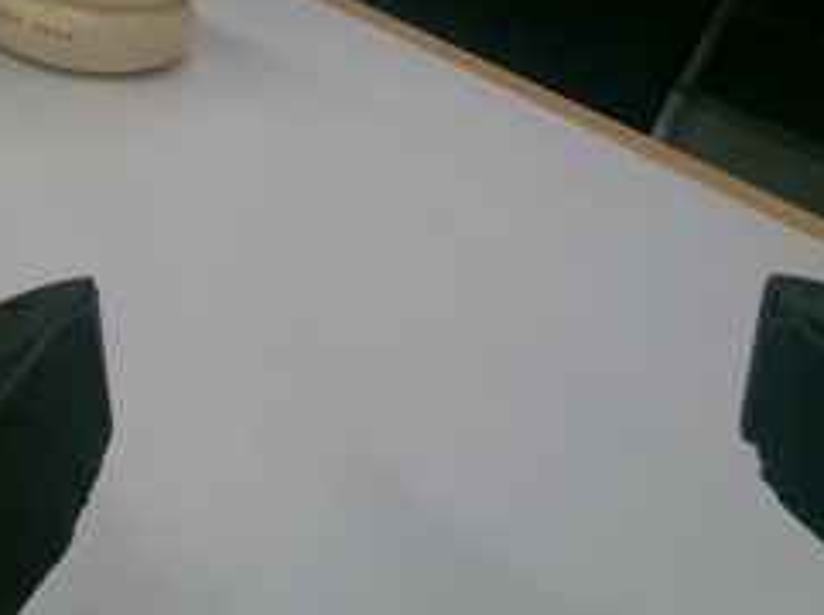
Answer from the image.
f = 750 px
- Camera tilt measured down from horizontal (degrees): 35 deg
